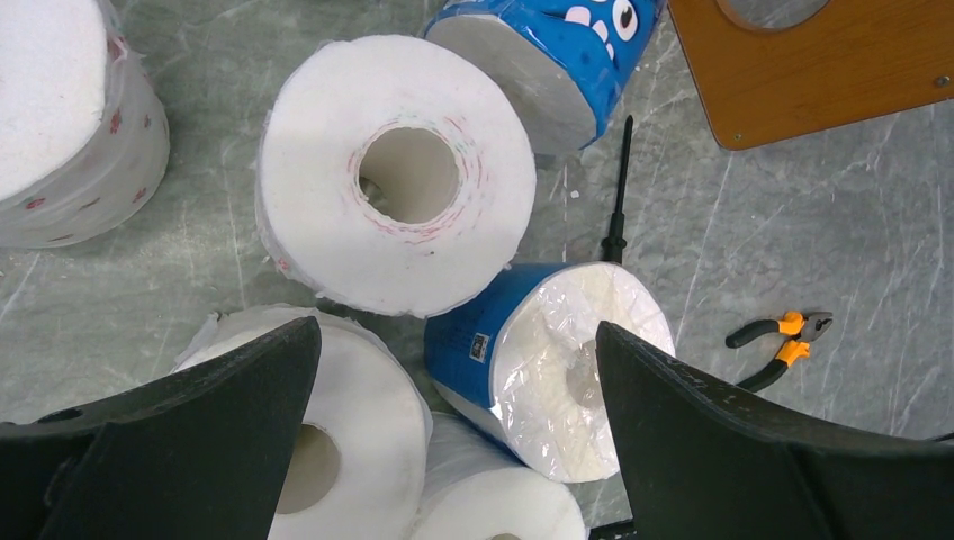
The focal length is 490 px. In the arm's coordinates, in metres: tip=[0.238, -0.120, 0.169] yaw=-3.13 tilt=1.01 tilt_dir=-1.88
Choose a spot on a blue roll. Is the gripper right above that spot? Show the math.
Blue roll: at (558, 50)
Where the gripper would land: (409, 322)
Error right in the picture ≈ 0.071 m
Error up in the picture ≈ 0.126 m
Picture right, in the arm's axes = (cos(yaw), sin(yaw)) = (cos(-3.13), sin(-3.13)) = (-1.000, -0.012)
Picture up, in the arm's axes = (-sin(yaw), cos(yaw)) = (0.012, -1.000)
Move = error right × picture right + error up × picture up = 0.071 × (-1.000, -0.012) + 0.126 × (0.012, -1.000) = (-0.069, -0.127) m
Target = tip + move = (0.238, -0.120) + (-0.069, -0.127) = (0.169, -0.247) m
Distance to move = √((-0.069)² + (-0.127)²) = 0.145 m
Lined up (within 0.02 m)? 0.145 ≥ 0.02, so no
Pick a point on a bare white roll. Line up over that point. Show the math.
Bare white roll: at (392, 117)
Where the gripper would land: (409, 322)
Error right in the picture ≈ -0.010 m
Error up in the picture ≈ 0.077 m
Picture right, in the arm's axes = (cos(yaw), sin(yaw)) = (cos(-3.13), sin(-3.13)) = (-1.000, -0.012)
Picture up, in the arm's axes = (-sin(yaw), cos(yaw)) = (0.012, -1.000)
Move = error right × picture right + error up × picture up = -0.010 × (-1.000, -0.012) + 0.077 × (0.012, -1.000) = (0.011, -0.077) m
Target = tip + move = (0.238, -0.120) + (0.011, -0.077) = (0.249, -0.197) m
Distance to move = √(0.011² + (-0.077)²) = 0.078 m
Already lined up (within 0.02 m)? 0.078 ≥ 0.02, so no
